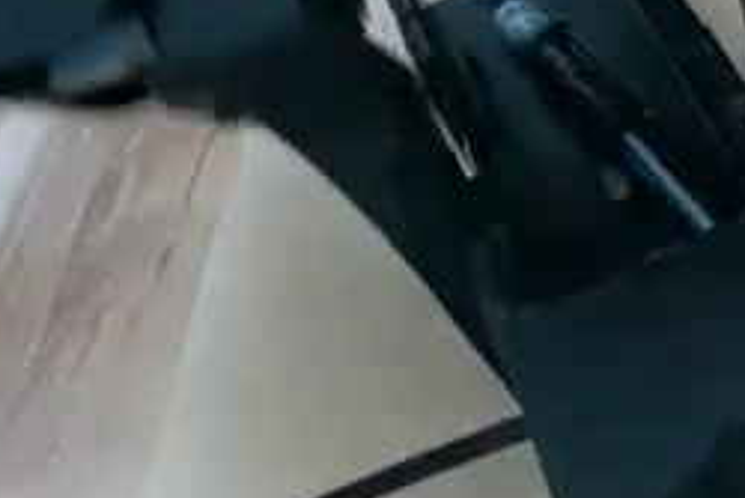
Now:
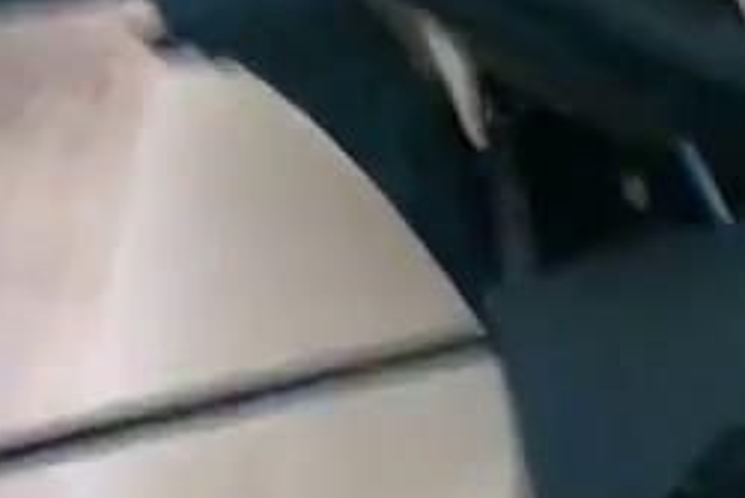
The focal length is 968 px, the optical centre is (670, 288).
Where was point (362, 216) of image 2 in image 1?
[397, 342]
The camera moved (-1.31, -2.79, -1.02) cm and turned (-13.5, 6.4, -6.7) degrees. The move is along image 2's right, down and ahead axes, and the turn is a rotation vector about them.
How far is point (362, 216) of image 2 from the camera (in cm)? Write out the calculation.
Match in image 1: (397, 342)
Lens distortion: small
With the camera's turn undone = (397, 342) rotated by (13.5, -6.4, 6.7) degrees = (278, 69)
Shift in y = 69 − 216 = -147 px
Pixels from centre = 69 − 288 = -219 px
Depth = (focal length × move down − pixels from centre × move ahead) ÷ shift = (968 × (-2.79) − (-219) × (-1.02)) ÷ (-147) = (-2700.72 − 223.38) ÷ (-147) = -2924.1 ÷ (-147) = 19.9 cm
